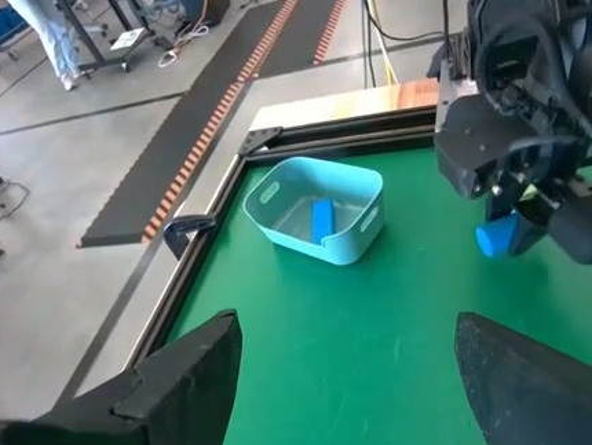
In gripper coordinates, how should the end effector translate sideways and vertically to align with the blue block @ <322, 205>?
4 mm right and 77 mm down
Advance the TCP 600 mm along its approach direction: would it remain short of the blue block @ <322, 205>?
no
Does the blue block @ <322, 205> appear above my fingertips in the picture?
yes
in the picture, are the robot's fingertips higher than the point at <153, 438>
yes
